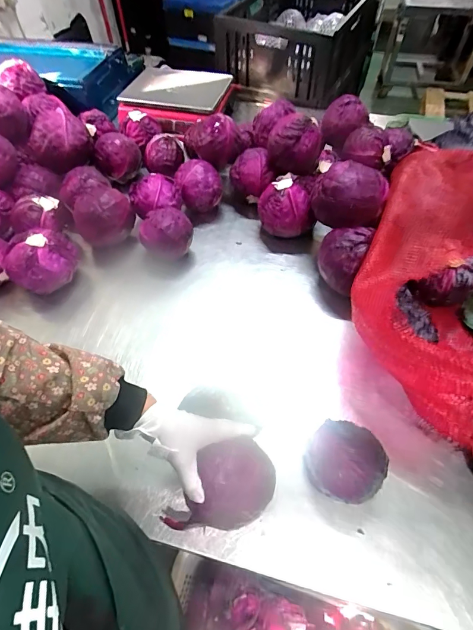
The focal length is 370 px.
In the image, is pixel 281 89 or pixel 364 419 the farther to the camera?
pixel 281 89

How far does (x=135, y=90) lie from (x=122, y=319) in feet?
2.56

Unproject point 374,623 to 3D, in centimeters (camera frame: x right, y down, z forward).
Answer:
(36.0, 81.0, 96.2)

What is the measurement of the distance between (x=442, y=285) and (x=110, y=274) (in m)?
0.68

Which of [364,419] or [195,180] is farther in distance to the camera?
[195,180]

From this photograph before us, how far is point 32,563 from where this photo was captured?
0.21 metres

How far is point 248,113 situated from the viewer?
52.63 inches

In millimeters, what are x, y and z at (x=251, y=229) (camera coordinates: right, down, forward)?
(35, -208, 891)

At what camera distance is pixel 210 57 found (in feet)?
8.03

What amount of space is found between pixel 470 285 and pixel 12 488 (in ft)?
2.40

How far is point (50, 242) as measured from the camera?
729 mm

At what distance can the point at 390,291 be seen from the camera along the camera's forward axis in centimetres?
54.0

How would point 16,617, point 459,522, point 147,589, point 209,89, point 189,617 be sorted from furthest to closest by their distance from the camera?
point 209,89 > point 189,617 > point 459,522 > point 147,589 > point 16,617

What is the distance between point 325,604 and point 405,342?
930mm

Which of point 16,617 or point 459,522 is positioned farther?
point 459,522

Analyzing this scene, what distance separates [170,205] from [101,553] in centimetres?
67.0

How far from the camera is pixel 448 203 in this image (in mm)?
727

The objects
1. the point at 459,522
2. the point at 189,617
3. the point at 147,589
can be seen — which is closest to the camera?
the point at 147,589

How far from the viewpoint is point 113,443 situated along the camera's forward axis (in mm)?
593

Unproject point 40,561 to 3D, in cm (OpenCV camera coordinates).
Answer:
(-11.7, 14.7, 21.9)

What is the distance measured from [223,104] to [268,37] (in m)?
0.24

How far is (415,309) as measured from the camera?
72.2 cm

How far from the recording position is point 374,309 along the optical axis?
1.723ft
